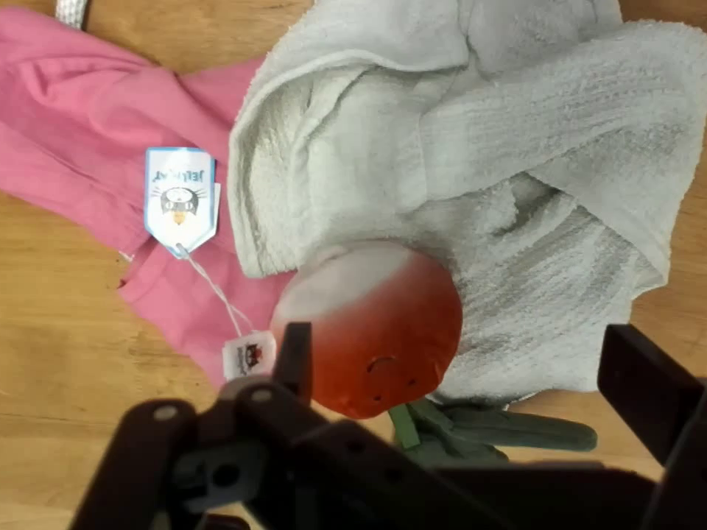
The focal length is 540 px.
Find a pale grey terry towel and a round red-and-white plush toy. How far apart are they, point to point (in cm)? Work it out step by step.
Pale grey terry towel: at (486, 155), depth: about 21.7 cm
Round red-and-white plush toy: at (373, 327), depth: about 20.8 cm
Offset in the image plane: about 8.2 cm
Depth offset = 21.7 - 20.8 = 0.9 cm
Total distance = sqrt(offset in the image plane^2 + depth offset^2) = sqrt(8.2^2 + 0.9^2) = 8.2 cm
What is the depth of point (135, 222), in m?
0.28
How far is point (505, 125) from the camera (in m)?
0.21
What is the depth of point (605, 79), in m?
0.21
